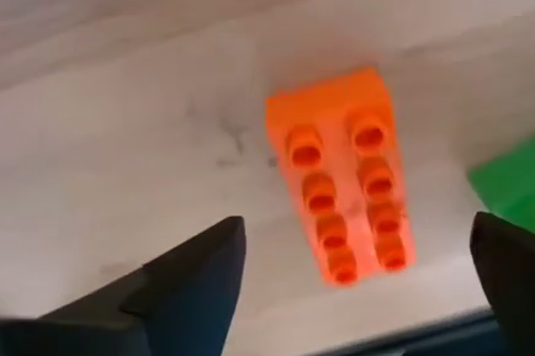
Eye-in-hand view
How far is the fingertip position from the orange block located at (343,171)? The fingertips are 23 millimetres from the orange block located at (343,171).
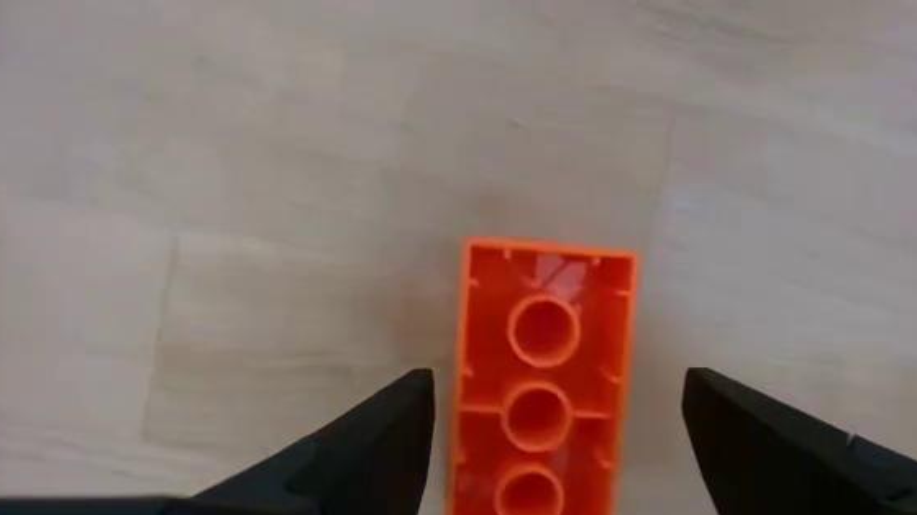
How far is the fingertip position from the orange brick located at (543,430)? The fingertips are 21 millimetres from the orange brick located at (543,430).
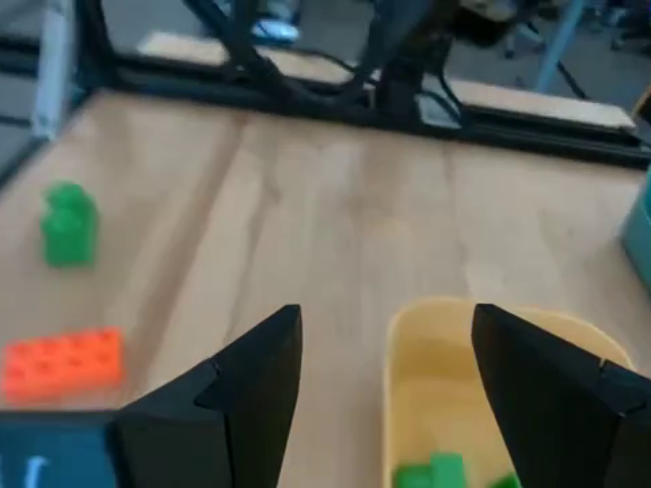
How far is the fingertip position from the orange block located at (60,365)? The fingertips are 238 millimetres from the orange block located at (60,365).
